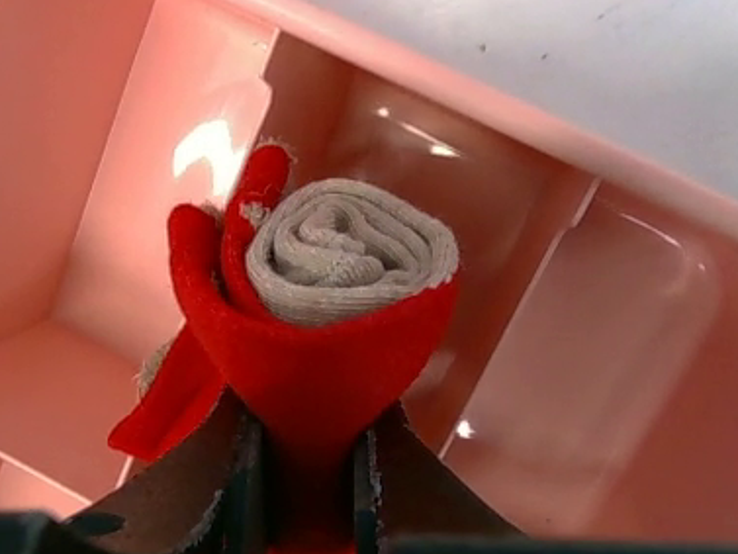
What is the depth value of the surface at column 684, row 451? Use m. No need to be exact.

I'd estimate 0.20 metres.

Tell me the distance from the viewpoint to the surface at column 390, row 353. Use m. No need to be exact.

0.11 metres.

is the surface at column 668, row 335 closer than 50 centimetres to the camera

Yes

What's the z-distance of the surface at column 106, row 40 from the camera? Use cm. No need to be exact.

Close to 20 centimetres.

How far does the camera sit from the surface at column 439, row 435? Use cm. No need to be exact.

Roughly 19 centimetres from the viewpoint.

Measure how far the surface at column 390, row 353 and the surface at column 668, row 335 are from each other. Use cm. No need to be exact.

Close to 12 centimetres.

